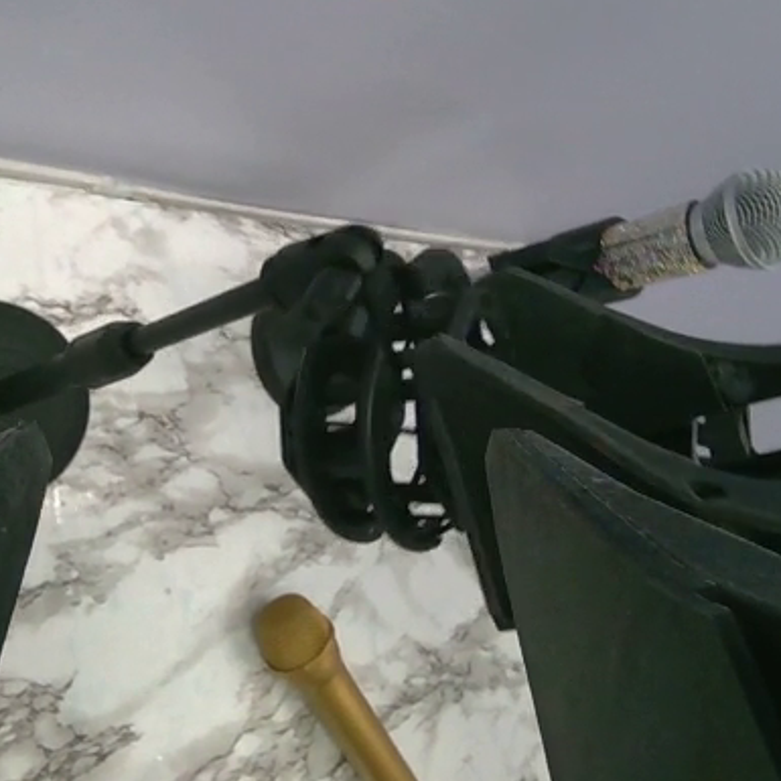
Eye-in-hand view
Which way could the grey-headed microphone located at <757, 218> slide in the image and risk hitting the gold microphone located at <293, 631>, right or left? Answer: left
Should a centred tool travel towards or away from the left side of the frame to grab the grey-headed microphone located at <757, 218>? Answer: away from
